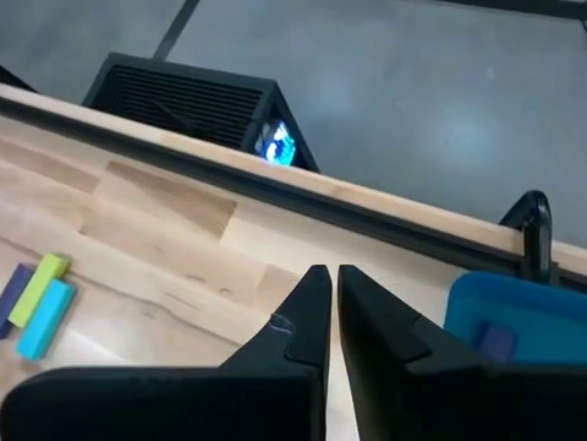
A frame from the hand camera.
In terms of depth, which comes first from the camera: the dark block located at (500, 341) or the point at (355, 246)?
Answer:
The dark block located at (500, 341), it seems.
